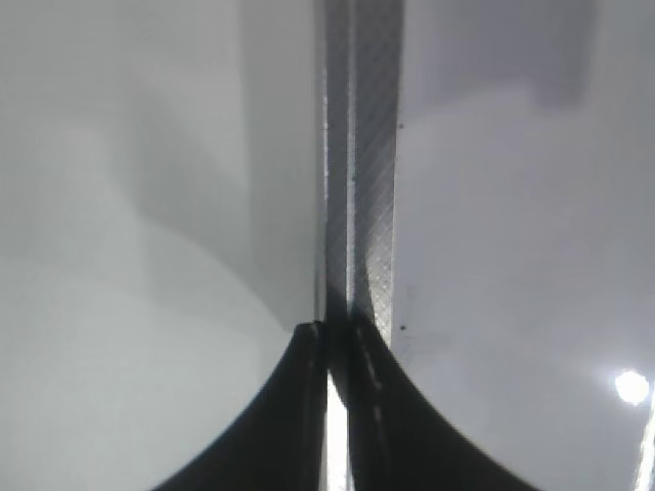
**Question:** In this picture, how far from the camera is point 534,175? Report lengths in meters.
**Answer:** Maybe 0.114 meters.

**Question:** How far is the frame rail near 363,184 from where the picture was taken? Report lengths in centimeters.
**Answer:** Roughly 10.8 centimeters from the viewpoint.

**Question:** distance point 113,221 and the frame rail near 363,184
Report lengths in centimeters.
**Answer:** That's roughly 5.5 centimeters.

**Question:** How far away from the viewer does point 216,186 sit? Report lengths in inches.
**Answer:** That's 4.4 inches.

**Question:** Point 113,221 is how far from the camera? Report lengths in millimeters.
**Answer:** Approximately 111 millimeters.

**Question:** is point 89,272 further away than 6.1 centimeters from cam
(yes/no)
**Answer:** yes

